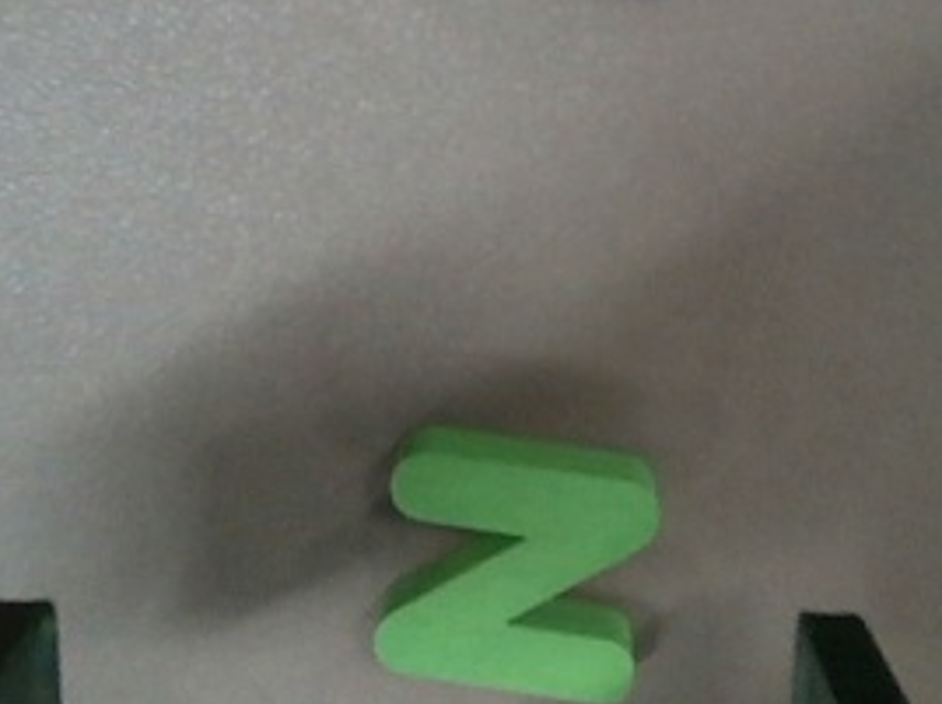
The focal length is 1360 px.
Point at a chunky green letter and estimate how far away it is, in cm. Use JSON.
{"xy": [558, 509], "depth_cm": 16.0}
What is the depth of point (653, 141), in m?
0.159
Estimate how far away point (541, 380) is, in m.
0.165
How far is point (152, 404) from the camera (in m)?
0.169
